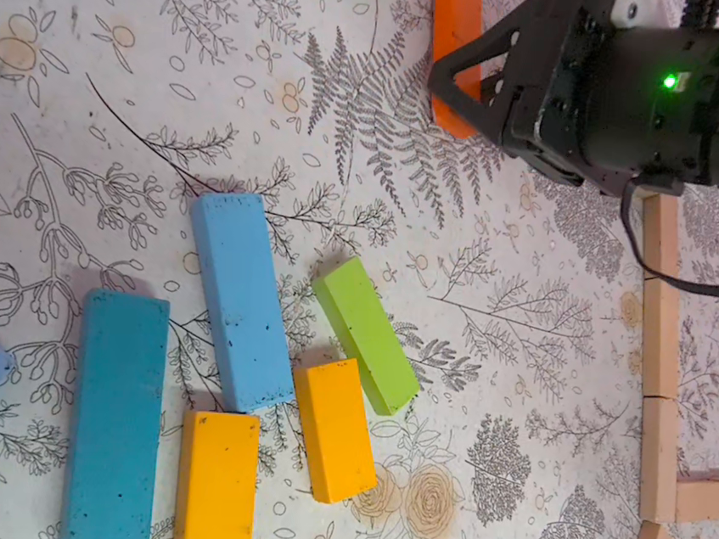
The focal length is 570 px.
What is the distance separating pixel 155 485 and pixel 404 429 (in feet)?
0.442

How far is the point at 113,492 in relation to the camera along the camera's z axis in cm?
19.9

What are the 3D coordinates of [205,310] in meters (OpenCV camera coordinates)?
(-0.067, 0.018, 0.245)

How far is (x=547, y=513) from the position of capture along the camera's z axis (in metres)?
0.354

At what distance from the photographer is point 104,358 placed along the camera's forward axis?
20.6 cm

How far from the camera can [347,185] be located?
0.985ft

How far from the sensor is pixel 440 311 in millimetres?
325

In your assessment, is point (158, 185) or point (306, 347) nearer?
point (158, 185)

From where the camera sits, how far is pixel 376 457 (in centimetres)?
28.3

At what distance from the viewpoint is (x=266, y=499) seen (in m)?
0.246

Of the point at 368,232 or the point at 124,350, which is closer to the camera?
the point at 124,350

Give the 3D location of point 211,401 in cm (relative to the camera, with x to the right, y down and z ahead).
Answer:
(-6.4, 5.4, 23.9)

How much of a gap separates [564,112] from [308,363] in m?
0.153

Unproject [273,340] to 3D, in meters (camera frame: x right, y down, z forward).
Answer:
(-0.038, 0.031, 0.247)

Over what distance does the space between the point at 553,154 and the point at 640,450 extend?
0.286 meters

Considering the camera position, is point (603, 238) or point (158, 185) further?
point (603, 238)

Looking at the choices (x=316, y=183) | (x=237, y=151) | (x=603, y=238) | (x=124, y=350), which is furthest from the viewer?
(x=603, y=238)

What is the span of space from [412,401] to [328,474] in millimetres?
70

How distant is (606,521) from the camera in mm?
390

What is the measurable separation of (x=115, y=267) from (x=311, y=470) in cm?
11.9

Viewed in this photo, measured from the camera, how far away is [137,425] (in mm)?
208

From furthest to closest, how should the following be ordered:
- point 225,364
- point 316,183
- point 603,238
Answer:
point 603,238 → point 316,183 → point 225,364

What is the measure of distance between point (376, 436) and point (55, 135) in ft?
0.616
